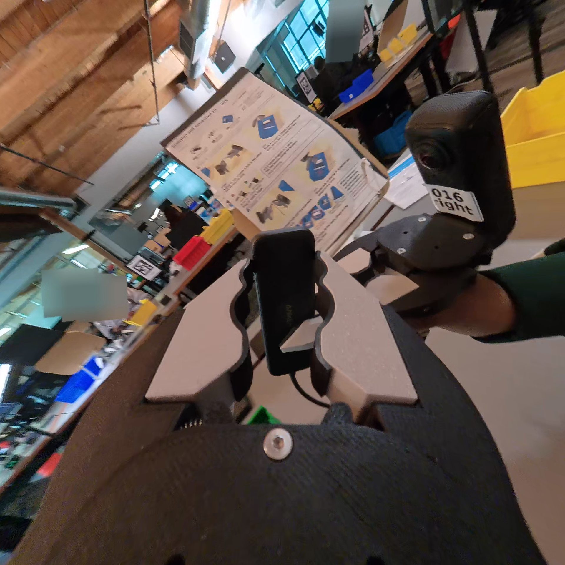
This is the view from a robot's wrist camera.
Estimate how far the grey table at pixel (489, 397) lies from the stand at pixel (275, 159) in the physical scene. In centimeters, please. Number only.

56

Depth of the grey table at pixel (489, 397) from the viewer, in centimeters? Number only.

31

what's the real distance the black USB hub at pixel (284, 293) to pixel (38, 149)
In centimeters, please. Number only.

597

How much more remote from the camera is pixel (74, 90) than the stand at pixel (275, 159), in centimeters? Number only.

340

